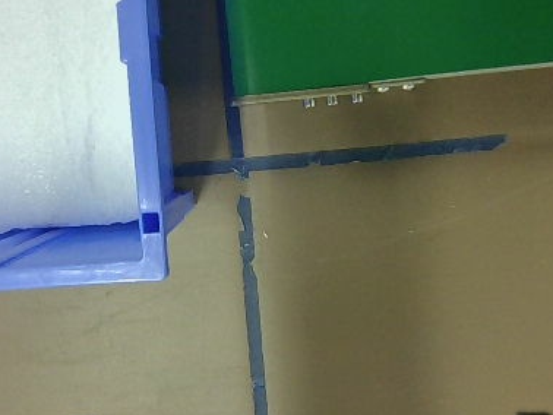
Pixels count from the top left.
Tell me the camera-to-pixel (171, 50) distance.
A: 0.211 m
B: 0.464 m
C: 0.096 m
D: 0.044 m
B
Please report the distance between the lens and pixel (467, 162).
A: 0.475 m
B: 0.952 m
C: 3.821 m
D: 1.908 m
A
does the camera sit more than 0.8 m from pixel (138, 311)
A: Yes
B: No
B
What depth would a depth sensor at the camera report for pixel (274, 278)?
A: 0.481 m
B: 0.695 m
A
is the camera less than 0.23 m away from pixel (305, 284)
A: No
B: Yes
A
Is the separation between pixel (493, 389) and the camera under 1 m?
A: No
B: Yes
B
